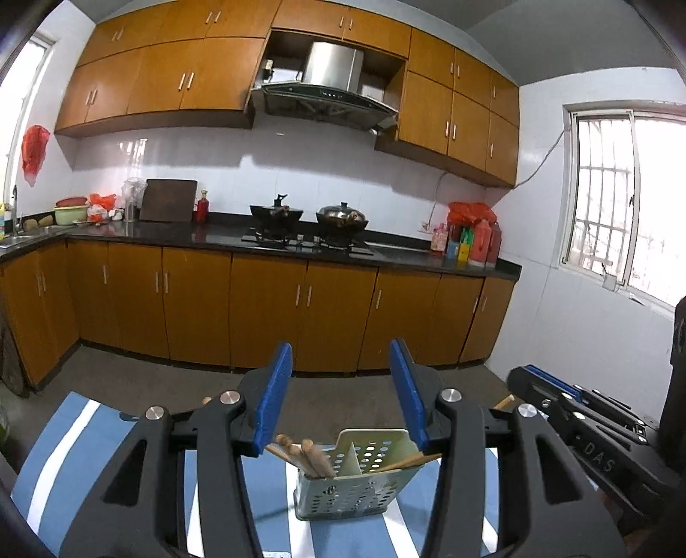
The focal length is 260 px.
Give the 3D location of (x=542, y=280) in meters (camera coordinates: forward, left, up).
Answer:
(1.499, -1.434, -0.013)

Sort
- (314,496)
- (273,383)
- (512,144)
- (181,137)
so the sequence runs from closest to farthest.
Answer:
(273,383) → (314,496) → (181,137) → (512,144)

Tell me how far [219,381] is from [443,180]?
7.188 ft

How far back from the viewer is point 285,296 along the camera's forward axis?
53.07 inches

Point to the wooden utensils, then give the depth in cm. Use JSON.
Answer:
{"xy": [308, 457], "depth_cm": 13.2}

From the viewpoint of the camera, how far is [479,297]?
1677mm

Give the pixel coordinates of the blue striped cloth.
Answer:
[85,447]

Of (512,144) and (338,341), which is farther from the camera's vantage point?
(512,144)

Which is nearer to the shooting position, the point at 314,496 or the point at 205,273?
the point at 314,496

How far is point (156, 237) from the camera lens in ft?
3.672

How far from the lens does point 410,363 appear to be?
0.101 metres

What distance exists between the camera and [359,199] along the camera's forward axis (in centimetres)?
187.6

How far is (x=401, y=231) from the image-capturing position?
2018mm

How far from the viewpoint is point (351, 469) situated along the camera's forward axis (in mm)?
250

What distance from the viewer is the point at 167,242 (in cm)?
111.4

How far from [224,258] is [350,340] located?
2.746ft

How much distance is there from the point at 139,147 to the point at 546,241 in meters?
3.065

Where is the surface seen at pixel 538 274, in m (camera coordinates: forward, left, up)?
(1.539, -1.424, 0.027)

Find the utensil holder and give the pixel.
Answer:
(355, 472)

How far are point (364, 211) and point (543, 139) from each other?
5.264 feet
